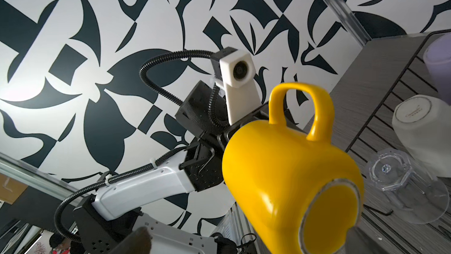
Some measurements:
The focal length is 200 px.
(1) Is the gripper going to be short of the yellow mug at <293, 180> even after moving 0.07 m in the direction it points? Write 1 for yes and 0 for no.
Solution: 0
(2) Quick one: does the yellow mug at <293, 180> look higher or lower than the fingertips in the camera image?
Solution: higher
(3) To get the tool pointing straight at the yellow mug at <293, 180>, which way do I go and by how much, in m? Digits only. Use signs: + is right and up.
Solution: +0.024, +0.004
